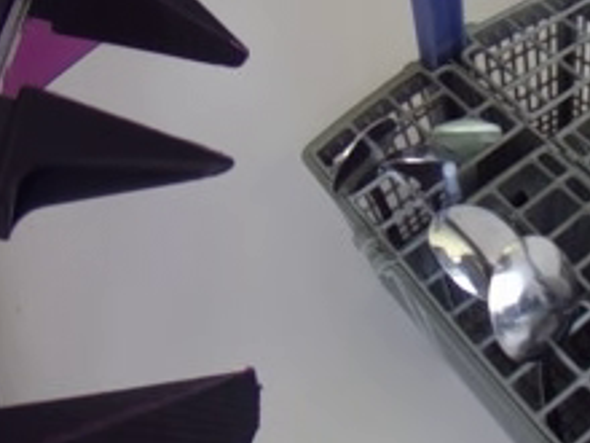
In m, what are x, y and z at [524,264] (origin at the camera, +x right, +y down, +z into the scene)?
(0.067, 0.013, 0.170)

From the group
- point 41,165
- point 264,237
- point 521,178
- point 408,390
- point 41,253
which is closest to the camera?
point 41,165

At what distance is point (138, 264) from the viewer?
0.406 metres

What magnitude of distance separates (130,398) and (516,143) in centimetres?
17.6

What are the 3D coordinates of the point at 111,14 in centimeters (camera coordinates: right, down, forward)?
(-7.0, -7.4, 20.9)

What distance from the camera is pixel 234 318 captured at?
359mm

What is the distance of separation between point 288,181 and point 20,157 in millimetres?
252

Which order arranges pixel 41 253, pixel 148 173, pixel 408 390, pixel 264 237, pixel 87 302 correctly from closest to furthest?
1. pixel 148 173
2. pixel 408 390
3. pixel 264 237
4. pixel 87 302
5. pixel 41 253

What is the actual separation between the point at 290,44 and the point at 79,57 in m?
0.235

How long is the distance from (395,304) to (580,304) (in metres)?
0.161

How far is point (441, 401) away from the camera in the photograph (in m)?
0.292

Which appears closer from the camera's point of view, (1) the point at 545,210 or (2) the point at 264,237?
(1) the point at 545,210

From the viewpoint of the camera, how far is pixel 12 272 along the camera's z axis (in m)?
0.451

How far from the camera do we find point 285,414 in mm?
318

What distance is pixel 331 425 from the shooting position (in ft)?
1.007

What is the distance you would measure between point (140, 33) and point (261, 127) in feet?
0.694

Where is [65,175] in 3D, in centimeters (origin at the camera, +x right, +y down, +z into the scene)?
(-7.2, -1.4, 18.0)

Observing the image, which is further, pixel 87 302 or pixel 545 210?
pixel 87 302

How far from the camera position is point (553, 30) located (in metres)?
0.235

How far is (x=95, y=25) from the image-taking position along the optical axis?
0.216m

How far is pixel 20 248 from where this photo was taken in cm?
46.1

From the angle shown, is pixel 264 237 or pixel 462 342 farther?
pixel 264 237

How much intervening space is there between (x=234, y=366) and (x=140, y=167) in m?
0.192
